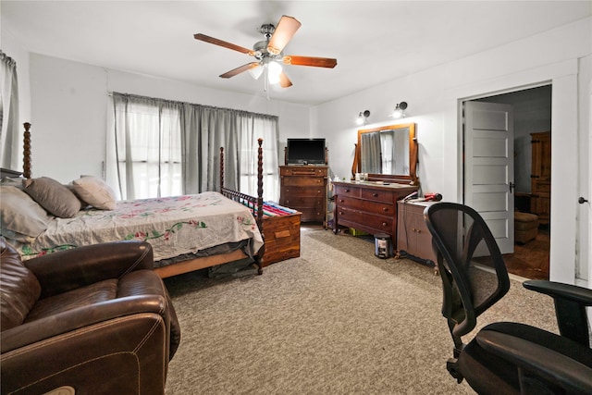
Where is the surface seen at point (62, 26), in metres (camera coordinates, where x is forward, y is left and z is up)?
(2.51, 2.29, 1.68)

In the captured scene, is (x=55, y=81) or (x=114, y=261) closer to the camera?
(x=114, y=261)

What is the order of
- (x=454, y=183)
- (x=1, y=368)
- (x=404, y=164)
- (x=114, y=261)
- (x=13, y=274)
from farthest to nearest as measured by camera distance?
(x=404, y=164), (x=454, y=183), (x=114, y=261), (x=13, y=274), (x=1, y=368)

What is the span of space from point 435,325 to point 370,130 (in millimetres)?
3221

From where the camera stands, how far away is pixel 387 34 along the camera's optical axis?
8.52ft

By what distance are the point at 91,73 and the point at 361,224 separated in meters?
4.34

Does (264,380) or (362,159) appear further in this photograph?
(362,159)

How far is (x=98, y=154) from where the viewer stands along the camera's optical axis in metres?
3.63

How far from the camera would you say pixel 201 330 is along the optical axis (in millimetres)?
1849

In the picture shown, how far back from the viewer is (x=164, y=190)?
13.5ft

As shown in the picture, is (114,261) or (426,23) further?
(426,23)

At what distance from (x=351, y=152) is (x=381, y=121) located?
2.73ft

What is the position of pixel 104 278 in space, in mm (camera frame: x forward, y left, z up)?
(1583, 1186, -503)

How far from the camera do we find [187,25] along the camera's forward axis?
97.0 inches

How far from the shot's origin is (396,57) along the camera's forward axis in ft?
10.3

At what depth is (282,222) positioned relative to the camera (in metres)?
3.06

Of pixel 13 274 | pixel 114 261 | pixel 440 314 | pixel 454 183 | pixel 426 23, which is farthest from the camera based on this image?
pixel 454 183

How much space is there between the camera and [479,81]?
296 centimetres

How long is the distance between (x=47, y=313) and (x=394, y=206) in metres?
3.27

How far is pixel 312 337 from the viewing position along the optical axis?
1.77m

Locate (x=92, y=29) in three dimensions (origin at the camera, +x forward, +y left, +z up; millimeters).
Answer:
(2549, 2020, 1675)

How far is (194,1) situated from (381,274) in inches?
122

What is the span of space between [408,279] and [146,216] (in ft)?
8.57
